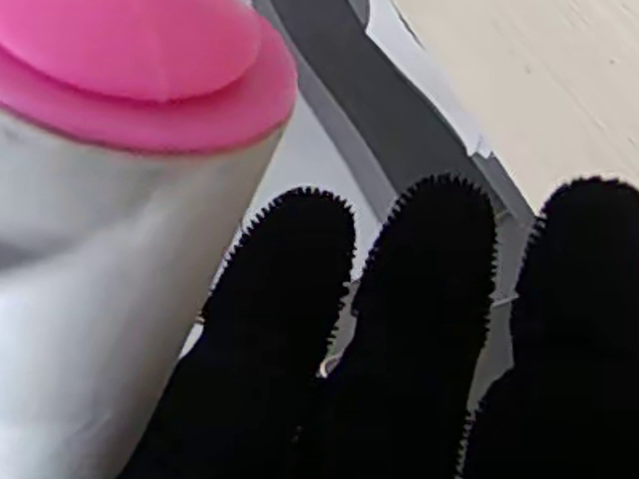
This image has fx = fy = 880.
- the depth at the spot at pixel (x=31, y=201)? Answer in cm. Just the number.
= 8.5
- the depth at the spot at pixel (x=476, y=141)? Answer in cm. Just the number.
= 64.9
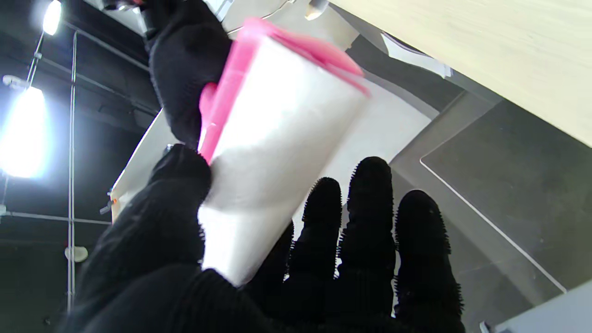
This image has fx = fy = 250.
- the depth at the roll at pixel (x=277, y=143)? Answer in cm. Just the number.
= 9.0
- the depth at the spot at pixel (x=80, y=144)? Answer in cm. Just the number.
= 310.4
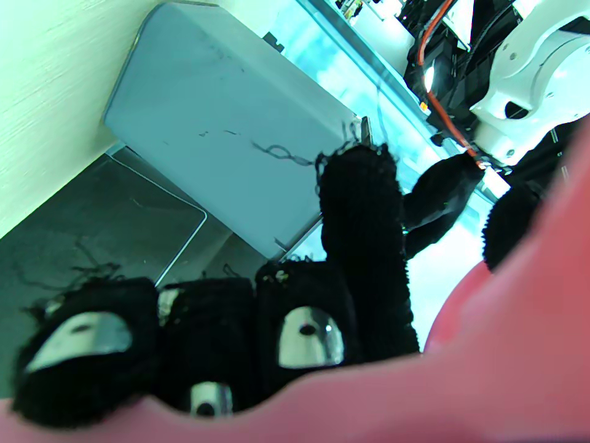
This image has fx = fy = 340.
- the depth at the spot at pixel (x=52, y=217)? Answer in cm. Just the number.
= 44.3
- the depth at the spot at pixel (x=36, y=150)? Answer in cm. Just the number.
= 30.0
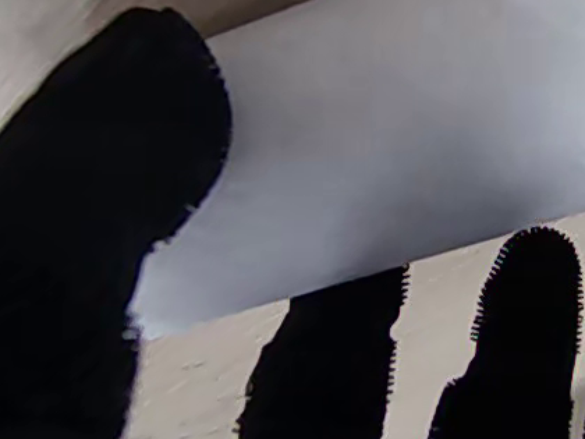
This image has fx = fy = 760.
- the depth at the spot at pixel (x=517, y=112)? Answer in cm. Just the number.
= 9.3
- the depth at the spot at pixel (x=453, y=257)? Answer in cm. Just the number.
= 21.6
